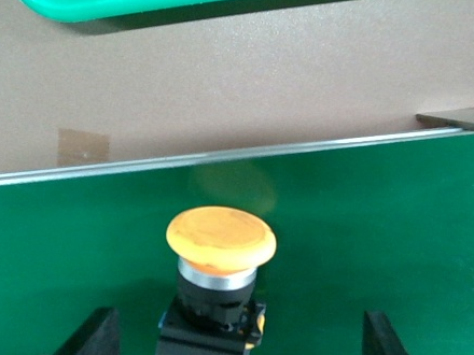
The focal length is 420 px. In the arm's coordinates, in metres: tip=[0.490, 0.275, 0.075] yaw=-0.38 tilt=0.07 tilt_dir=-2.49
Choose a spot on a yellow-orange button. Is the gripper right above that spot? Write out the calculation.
Yellow-orange button: at (212, 309)
Spot straight below the gripper: (244, 321)
Offset right in the picture ≈ -0.009 m
Offset up in the picture ≈ 0.015 m
Picture right, in the arm's axes = (cos(yaw), sin(yaw)) = (cos(-0.38), sin(-0.38)) = (0.929, -0.371)
Picture up, in the arm's axes = (-sin(yaw), cos(yaw)) = (0.371, 0.929)
Move = offset right · picture right + offset up · picture up = -0.009 · (0.929, -0.371) + 0.015 · (0.371, 0.929) = (-0.003, 0.017) m
Goal = tip + move = (0.490, 0.275) + (-0.003, 0.017) = (0.487, 0.292) m
Length of the move = √((-0.003)² + 0.017²) = 0.017 m
Lined up (within 0.02 m)? 0.017 < 0.02, so yes
